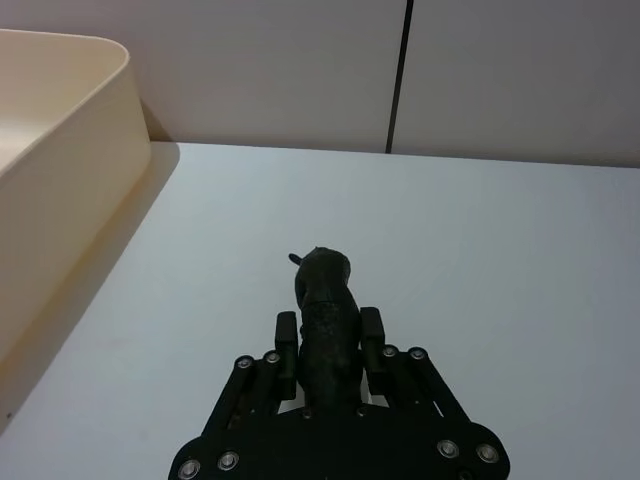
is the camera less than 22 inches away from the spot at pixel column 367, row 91 Yes
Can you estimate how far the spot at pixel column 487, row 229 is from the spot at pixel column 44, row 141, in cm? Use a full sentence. The spot at pixel column 487, row 229 lies at a distance from the spot at pixel column 44, row 141 of about 25 centimeters.
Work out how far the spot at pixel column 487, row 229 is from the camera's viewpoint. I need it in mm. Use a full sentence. From the viewpoint of this photo, the spot at pixel column 487, row 229 is 257 millimeters away.
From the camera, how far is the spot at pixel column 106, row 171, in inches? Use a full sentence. The z-distance from the camera to the spot at pixel column 106, row 171 is 9 inches.
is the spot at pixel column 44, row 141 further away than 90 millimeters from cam Yes
